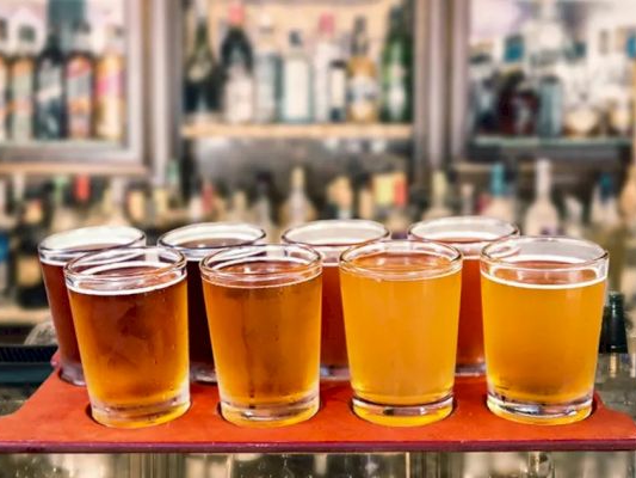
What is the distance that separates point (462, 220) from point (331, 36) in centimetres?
198

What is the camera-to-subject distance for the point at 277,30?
2.93 m

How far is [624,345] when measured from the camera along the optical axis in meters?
1.03

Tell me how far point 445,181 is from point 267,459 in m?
1.98

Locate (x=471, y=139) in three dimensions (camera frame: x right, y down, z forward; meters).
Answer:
(0.42, -0.27, 2.79)

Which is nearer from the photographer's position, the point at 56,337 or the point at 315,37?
the point at 56,337

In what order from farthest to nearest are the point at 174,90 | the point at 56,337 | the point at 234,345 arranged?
1. the point at 174,90
2. the point at 56,337
3. the point at 234,345

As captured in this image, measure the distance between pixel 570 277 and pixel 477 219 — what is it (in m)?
0.20

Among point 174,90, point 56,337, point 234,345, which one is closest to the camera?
point 234,345

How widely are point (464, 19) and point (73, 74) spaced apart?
1117 mm

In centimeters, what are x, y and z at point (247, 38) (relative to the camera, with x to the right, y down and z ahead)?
(-21, -58, 298)

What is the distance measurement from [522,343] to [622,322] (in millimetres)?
220

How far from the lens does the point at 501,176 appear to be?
112 inches

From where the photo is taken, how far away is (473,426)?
0.87m

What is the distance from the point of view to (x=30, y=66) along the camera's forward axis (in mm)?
2933

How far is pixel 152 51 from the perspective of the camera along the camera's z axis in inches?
106

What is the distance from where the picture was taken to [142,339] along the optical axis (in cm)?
85

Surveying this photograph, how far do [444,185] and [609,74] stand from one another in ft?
1.90

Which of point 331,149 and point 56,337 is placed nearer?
point 56,337

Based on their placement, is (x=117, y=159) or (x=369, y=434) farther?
(x=117, y=159)

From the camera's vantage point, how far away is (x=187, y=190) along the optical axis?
2.92 m

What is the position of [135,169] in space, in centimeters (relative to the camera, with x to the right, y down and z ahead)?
(-50, -19, 277)

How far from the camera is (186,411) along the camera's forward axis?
0.90 meters
